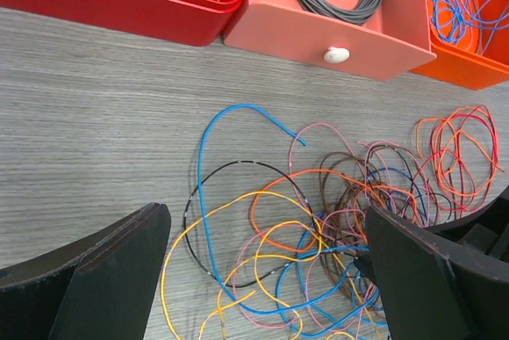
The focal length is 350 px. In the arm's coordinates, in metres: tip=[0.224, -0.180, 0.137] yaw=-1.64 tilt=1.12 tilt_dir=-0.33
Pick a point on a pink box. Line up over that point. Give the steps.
Pink box: at (270, 25)
Spot straight below the gripper: (190, 223)
Offset right in the image ~ 0.040 m
Offset up in the image ~ 0.144 m
Image right, in the arm's axes = (cos(yaw), sin(yaw)) = (cos(-1.64), sin(-1.64)) = (-0.069, -0.998)
Image up, in the arm's axes = (-sin(yaw), cos(yaw)) = (0.998, -0.069)
Move = offset right * image right + offset up * image up = 0.040 * (-0.069, -0.998) + 0.144 * (0.998, -0.069) = (0.141, -0.050) m
Target = tip + move = (0.224, -0.180) + (0.141, -0.050) = (0.365, -0.230) m
Length of the move = sqrt(0.141**2 + (-0.050)**2) = 0.150 m
Already lined up (within 0.02 m)? 0.150 >= 0.02, so no
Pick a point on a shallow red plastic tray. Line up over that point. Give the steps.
Shallow red plastic tray: at (147, 0)
Spot straight below the gripper: (190, 223)
Offset right in the image ~ -0.046 m
Offset up in the image ~ 0.135 m
Image right, in the arm's axes = (cos(yaw), sin(yaw)) = (cos(-1.64), sin(-1.64)) = (-0.069, -0.998)
Image up, in the arm's axes = (-sin(yaw), cos(yaw)) = (0.998, -0.069)
Move = offset right * image right + offset up * image up = -0.046 * (-0.069, -0.998) + 0.135 * (0.998, -0.069) = (0.138, 0.037) m
Target = tip + move = (0.224, -0.180) + (0.138, 0.037) = (0.362, -0.143) m
Length of the move = sqrt(0.138**2 + 0.037**2) = 0.143 m
Already lined up (within 0.02 m)? 0.143 >= 0.02, so no
